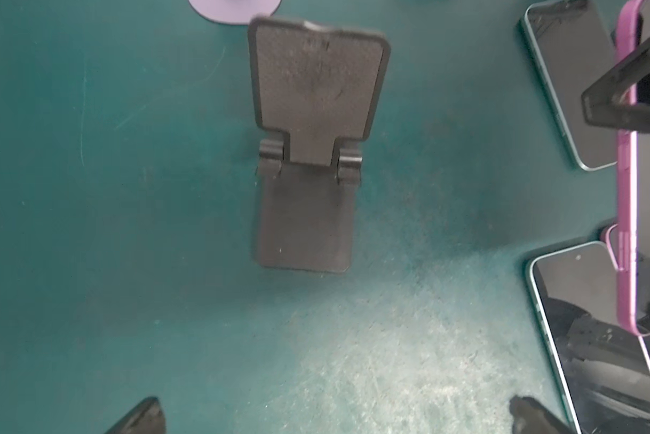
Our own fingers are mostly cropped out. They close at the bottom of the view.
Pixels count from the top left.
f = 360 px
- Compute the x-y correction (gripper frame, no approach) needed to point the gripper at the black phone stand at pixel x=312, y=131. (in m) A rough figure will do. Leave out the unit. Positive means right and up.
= -0.01, 0.03
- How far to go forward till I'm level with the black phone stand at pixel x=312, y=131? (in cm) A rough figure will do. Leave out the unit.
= 16
